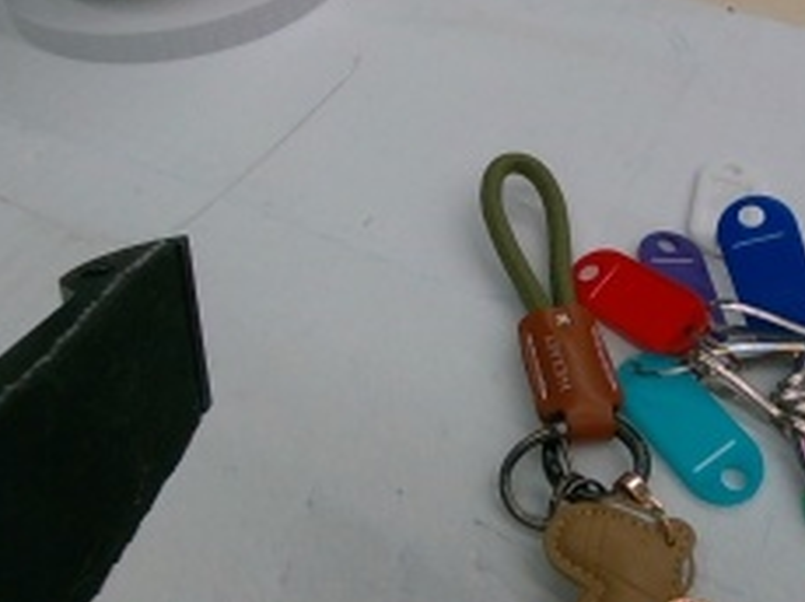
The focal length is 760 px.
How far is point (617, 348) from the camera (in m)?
0.23
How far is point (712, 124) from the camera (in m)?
0.29
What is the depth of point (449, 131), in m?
0.29
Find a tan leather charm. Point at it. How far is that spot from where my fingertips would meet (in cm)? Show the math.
Where the fingertips would meet: at (539, 277), depth ≈ 11.2 cm
Tan leather charm: at (621, 547), depth ≈ 17.3 cm
Forward = object depth - fingertip depth = 17.3 - 11.2 = 6.1 cm
Right of the fingertips ≈ 2.3 cm
Down from the fingertips ≈ 6.5 cm
Distance = √(forward² + right² + down²) = √(6.1² + 2.3² + 6.5²) = 9.2 cm
